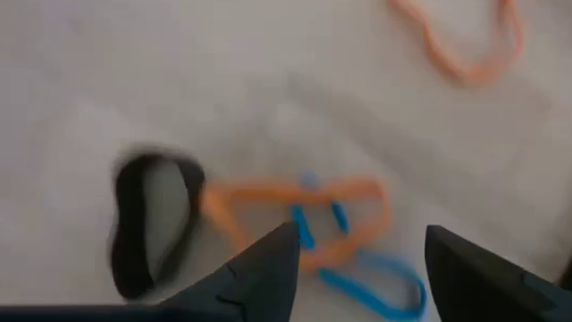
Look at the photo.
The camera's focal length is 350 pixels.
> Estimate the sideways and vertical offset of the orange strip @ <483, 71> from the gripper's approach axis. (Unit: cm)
right by 5.4 cm, up by 4.7 cm
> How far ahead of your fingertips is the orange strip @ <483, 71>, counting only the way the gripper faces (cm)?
about 5.8 cm
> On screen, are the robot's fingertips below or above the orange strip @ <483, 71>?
below
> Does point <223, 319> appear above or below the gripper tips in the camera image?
below
